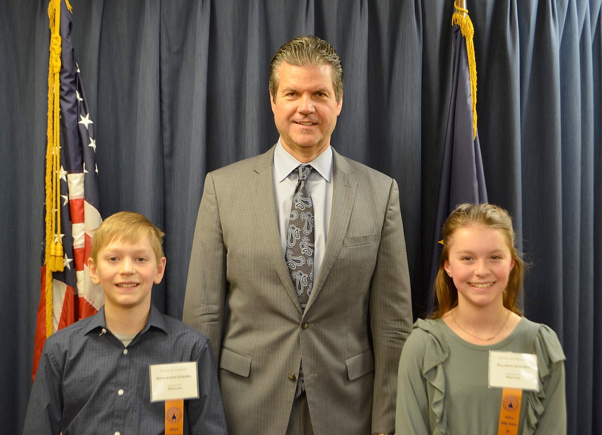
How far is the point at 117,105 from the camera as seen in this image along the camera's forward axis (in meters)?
2.42

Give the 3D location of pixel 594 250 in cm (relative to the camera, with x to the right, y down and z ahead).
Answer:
(142, 16, 270)

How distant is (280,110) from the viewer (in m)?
1.85

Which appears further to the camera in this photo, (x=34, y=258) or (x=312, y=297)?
(x=34, y=258)

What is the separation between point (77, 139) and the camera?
219cm

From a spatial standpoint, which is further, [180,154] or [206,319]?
[180,154]

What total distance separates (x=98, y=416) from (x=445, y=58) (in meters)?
2.04

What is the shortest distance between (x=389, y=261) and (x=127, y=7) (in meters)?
1.57

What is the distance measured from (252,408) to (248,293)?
1.22 ft

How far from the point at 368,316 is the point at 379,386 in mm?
261

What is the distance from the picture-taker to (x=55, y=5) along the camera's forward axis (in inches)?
85.0

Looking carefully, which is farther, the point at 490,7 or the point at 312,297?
the point at 490,7

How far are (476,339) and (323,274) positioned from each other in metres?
0.52

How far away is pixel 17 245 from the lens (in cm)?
240

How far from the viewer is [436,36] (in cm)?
251

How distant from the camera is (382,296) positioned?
1910 millimetres

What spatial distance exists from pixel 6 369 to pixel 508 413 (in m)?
2.02

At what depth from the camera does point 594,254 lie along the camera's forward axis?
106 inches

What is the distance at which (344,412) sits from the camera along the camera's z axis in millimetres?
1837

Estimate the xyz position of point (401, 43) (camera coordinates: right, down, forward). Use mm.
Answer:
(451, -777, 2488)

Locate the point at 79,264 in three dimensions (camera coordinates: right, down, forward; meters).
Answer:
(-0.86, 0.18, 2.17)
